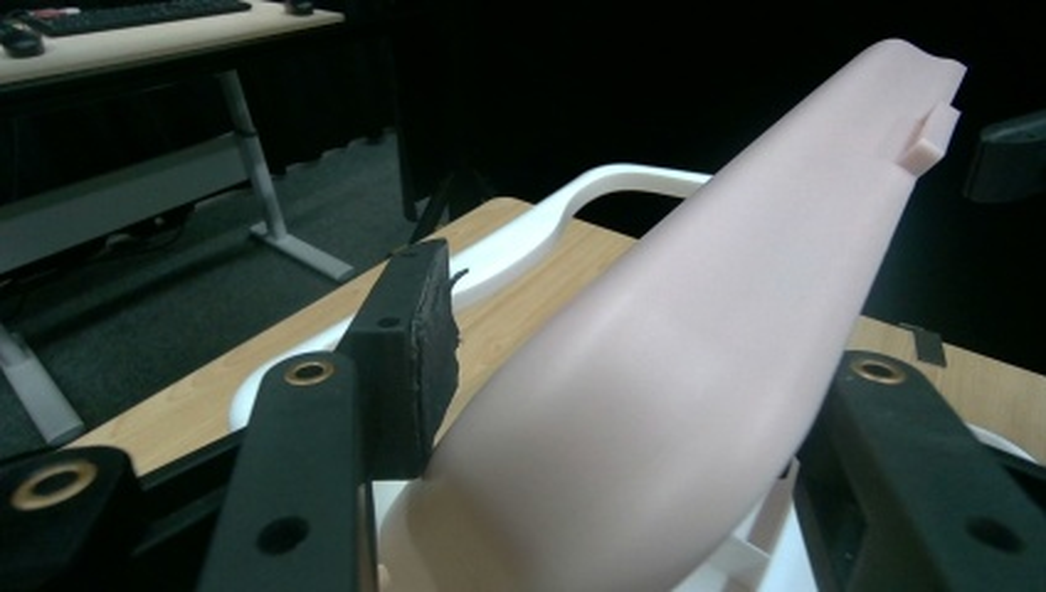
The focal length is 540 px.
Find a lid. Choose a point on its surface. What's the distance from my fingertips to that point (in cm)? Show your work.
Where the fingertips would meet: at (546, 273), depth ≈ 10.8 cm
Lid: at (689, 344), depth ≈ 6.7 cm
Ahead = object depth - fingertip depth = 6.7 - 10.8 = -4.1 cm
Right of the fingertips ≈ 1.6 cm
Down from the fingertips ≈ 1.1 cm
Straight-line distance = √(ahead² + right² + down²) = √((-4.1)² + 1.6² + 1.1²) = 4.5 cm
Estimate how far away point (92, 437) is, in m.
0.386
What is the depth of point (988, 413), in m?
0.401
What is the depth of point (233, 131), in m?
1.662
